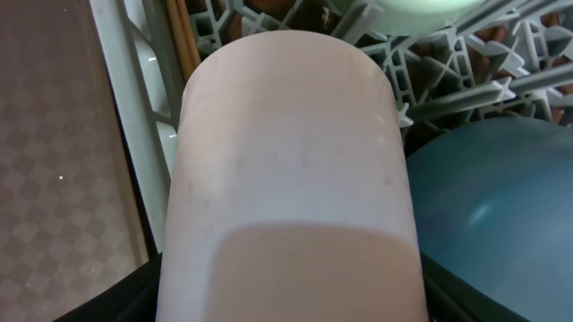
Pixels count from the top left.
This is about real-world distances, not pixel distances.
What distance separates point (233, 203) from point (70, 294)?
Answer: The straight-line distance between point (233, 203) and point (70, 294) is 20.9 cm.
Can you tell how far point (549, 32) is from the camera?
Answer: Point (549, 32) sits 22.0 cm from the camera.
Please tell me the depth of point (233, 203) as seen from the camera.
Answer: Point (233, 203) lies at roughly 6.3 cm from the camera.
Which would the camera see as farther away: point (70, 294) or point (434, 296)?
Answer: Of the two, point (70, 294) and point (434, 296), the farther is point (70, 294).
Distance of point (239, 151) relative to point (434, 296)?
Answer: Straight-line distance, point (434, 296) to point (239, 151): 5.5 cm.
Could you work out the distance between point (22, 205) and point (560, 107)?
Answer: The distance separating point (22, 205) and point (560, 107) is roughly 39.8 cm.
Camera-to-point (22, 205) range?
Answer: Judging by eye, point (22, 205) is 19.5 cm from the camera.
